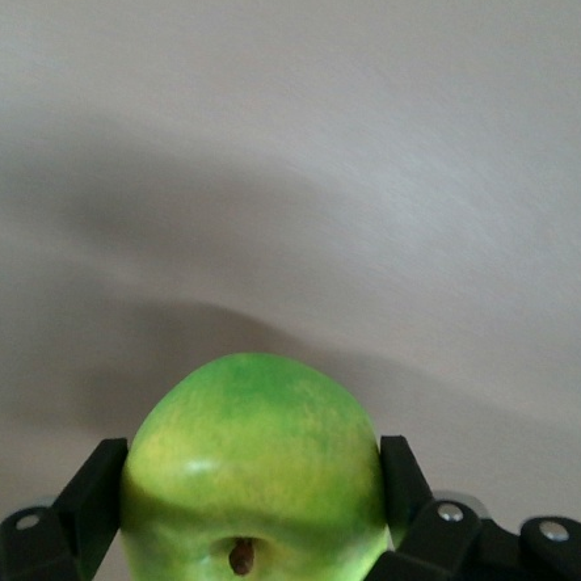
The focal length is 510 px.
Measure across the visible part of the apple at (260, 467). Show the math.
Real span ≈ 6.9 cm
Endpoints: (123, 467), (379, 467)
Span in the image = 379 − 123 = 256 px
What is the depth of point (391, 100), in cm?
21.4
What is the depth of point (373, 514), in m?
0.129
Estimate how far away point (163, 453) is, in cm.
13.0
